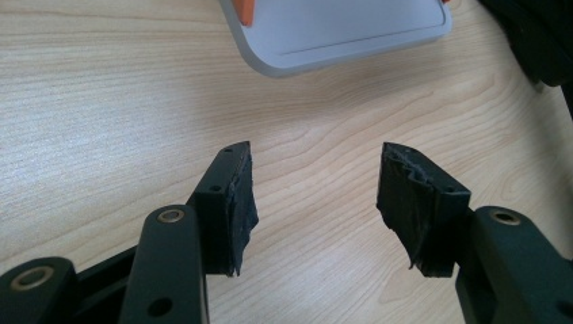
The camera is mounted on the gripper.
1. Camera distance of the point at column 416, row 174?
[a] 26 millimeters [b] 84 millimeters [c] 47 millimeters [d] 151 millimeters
[b]
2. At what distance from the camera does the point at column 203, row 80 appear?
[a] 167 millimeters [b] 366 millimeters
[a]
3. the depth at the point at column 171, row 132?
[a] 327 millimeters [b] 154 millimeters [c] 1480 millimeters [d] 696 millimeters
[b]
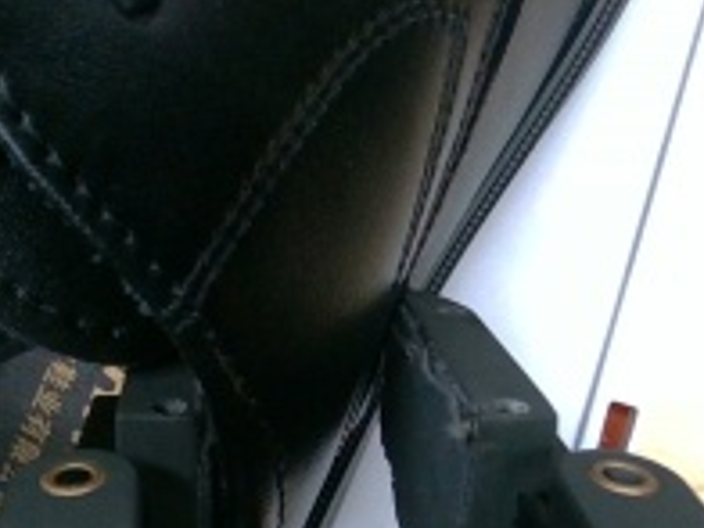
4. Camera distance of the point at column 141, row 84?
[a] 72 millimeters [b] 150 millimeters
[a]
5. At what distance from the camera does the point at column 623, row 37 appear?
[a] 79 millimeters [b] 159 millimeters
[b]
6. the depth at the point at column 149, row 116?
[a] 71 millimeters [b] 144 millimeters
[a]
